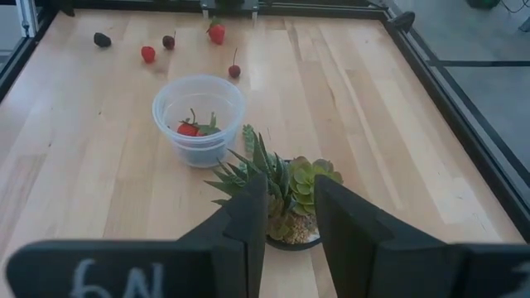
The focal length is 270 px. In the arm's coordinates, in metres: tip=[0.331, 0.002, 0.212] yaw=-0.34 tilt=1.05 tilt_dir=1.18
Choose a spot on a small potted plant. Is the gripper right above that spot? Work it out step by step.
Small potted plant: pixel (293, 235)
Going straight down, the gripper lands: below the picture
Gap right in the picture ≈ 0.032 m
Gap up in the picture ≈ 0.046 m
Picture right, in the arm's axes = (cos(yaw), sin(yaw)) = (cos(-0.34), sin(-0.34)) = (0.943, -0.333)
Picture up, in the arm's axes = (-sin(yaw), cos(yaw)) = (0.333, 0.943)
Move = gap right × picture right + gap up × picture up = 0.032 × (0.943, -0.333) + 0.046 × (0.333, 0.943) = (0.045, 0.033) m
Goal = tip + move = (0.331, 0.002) + (0.045, 0.033) = (0.376, 0.035) m
Distance to move = √(0.045² + 0.033²) = 0.056 m
Lined up (within 0.02 m)? 0.056 ≥ 0.02, so no
